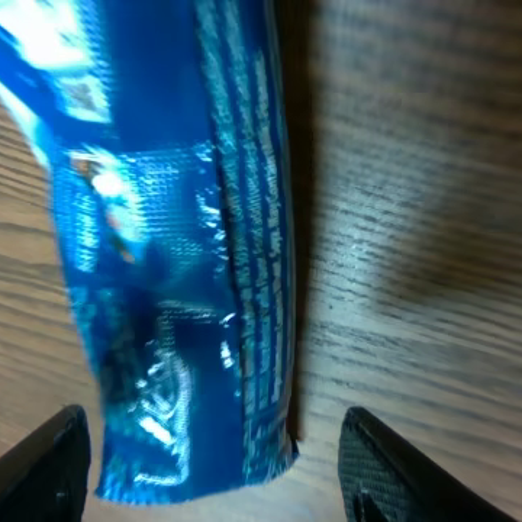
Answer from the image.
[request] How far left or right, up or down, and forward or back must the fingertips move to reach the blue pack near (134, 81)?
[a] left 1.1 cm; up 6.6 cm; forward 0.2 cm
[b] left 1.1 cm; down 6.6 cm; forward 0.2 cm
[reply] a
